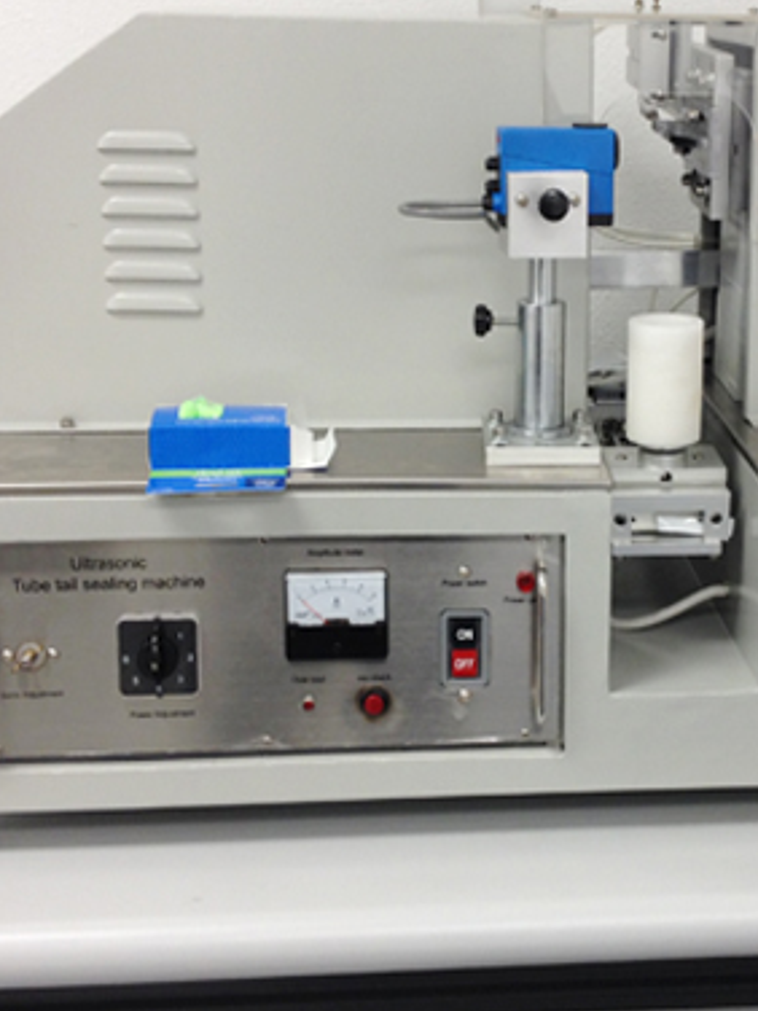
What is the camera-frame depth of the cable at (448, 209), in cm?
111.3
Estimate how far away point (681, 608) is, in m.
1.216
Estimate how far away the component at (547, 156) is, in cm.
111.5
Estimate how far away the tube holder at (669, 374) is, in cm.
115.0
